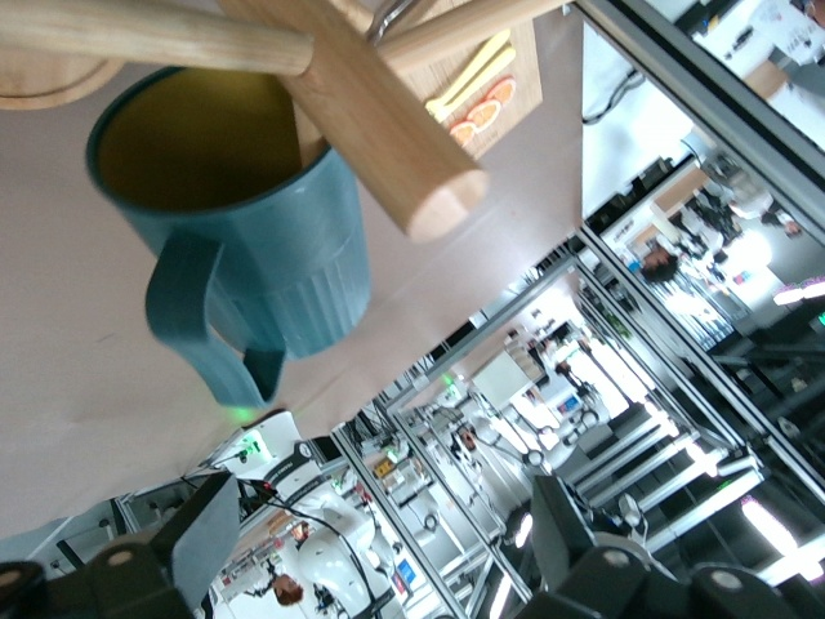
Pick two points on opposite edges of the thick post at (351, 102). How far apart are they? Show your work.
Physical span ≈ 2.2 cm
Endpoints: (318, 129), (391, 70)
Apparent span = √((391 - 318)² + (129 - 70)²) = 94 px
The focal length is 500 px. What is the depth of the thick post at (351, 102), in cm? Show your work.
Depth = focal length × physical span / apparent span = 500 × 2.2 / 94 = 11.7 cm
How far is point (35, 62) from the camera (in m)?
0.296
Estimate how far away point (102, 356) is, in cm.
58.9
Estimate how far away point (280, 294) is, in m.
0.178
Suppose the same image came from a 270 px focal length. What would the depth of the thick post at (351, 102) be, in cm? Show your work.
Depth = focal length × physical span / apparent span = 270 × 2.2 / 94 = 6.3 cm
